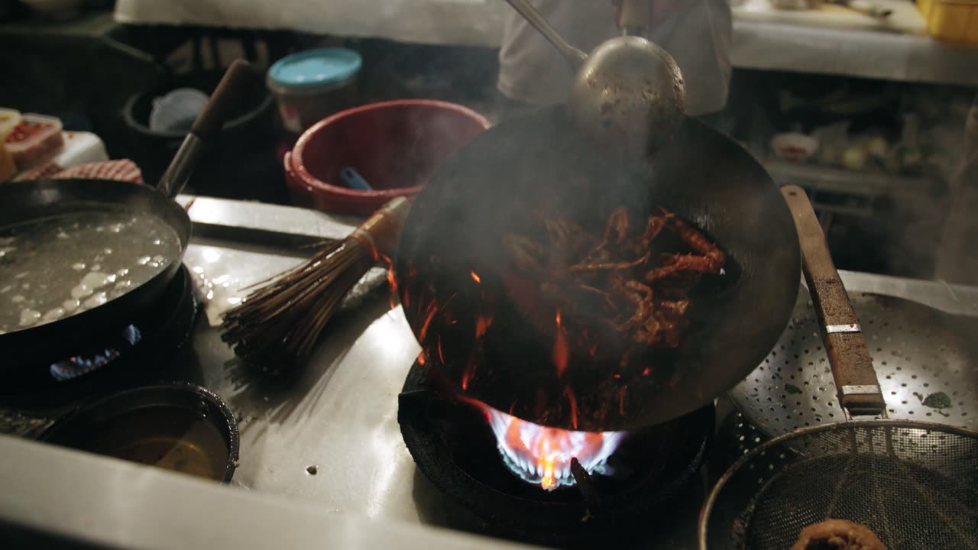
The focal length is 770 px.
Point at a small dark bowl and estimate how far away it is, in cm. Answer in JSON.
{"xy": [157, 430], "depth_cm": 71.5}
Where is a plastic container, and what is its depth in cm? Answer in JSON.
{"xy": [377, 153], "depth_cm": 110.6}
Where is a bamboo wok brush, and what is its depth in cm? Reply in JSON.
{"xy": [309, 295], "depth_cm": 79.0}
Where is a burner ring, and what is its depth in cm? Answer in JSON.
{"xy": [539, 501], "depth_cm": 61.0}
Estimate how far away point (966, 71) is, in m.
1.298
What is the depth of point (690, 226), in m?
0.741
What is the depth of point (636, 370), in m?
0.648
